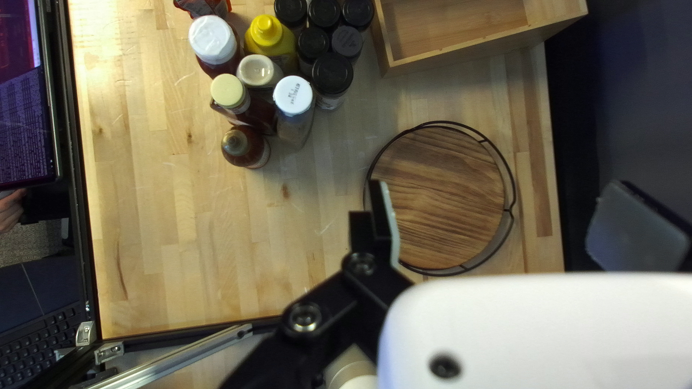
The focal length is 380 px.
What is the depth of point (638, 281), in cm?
7.9
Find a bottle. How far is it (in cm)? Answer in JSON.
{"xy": [248, 111], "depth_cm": 45.0}
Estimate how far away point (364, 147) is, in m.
0.624
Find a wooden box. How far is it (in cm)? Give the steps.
Position in the image: (431, 32)
Edges: (373, 38), (546, 38)
Size in pixels = 546 − 373 = 173 px
True size ≈ 27.7 cm
Depth = focal length × true size ÷ size in pixels = 380 × 27.7 ÷ 173 = 60.8 cm
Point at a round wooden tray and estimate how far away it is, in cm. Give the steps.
Position in the image: (436, 165)
Edges: (420, 126), (475, 267)
Size in pixels = √((475 − 420)² + (267 − 126)²) = 151 px
True size ≈ 25.0 cm
Depth = focal length × true size ÷ size in pixels = 380 × 25.0 ÷ 151 = 62.9 cm
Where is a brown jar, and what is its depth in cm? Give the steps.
Position in the image: (246, 150)
Edges: (238, 166), (253, 130)
Size in pixels = √((253 − 238)² + (166 − 130)²) = 39 px
True size ≈ 5.0 cm
Depth = focal length × true size ÷ size in pixels = 380 × 5.0 ÷ 39 = 48.7 cm
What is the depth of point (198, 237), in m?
0.604
